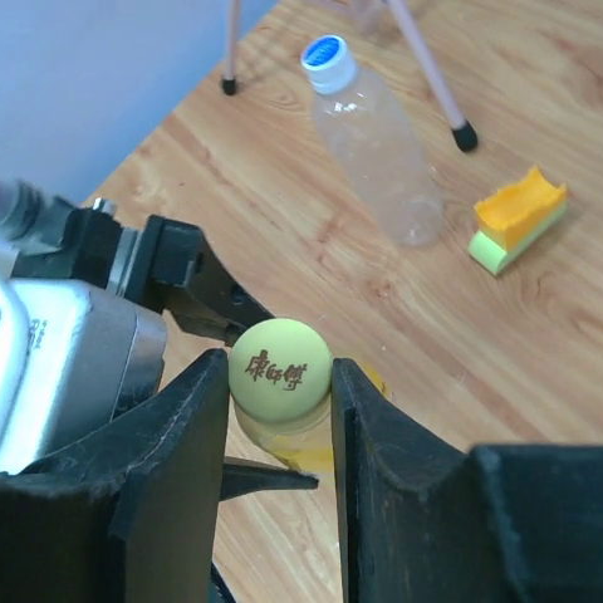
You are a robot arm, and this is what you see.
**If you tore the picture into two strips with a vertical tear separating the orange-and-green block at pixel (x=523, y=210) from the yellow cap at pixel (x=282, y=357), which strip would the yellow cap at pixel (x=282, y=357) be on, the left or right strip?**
Left

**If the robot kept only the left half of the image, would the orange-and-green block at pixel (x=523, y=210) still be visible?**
No

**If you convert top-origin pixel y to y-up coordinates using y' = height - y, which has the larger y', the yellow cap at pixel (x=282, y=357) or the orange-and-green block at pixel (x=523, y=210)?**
The orange-and-green block

